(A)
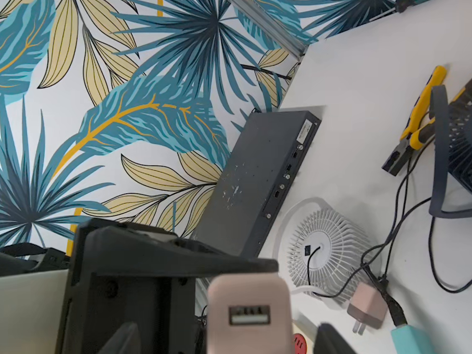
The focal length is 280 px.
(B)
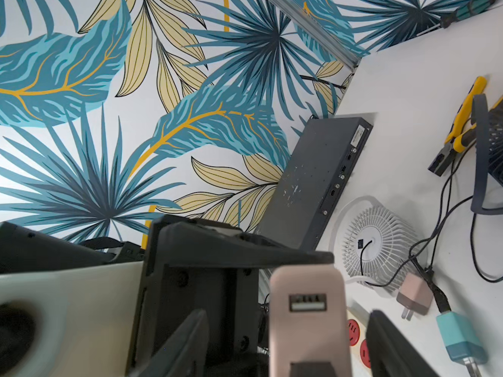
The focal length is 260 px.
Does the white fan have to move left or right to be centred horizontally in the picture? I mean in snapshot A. Left
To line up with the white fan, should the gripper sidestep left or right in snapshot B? Right
